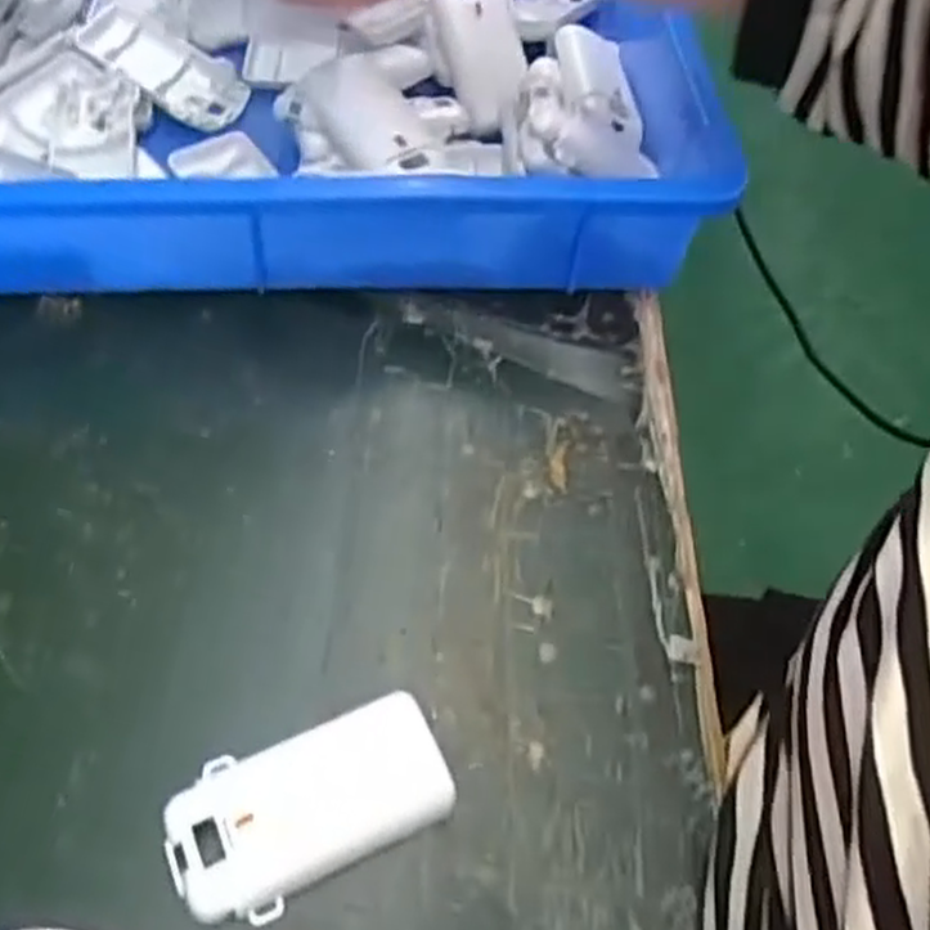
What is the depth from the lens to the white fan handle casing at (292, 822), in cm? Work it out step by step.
Edges: (170, 876), (437, 743)
True size across the line of sight ≈ 10.0 cm
Apparent size = √((437 - 170)² + (876 - 743)²) = 298 px
Focal length ≈ 1000 px
Depth = focal length × true size / apparent size = 1000 × 10.0 / 298 = 33.6 cm
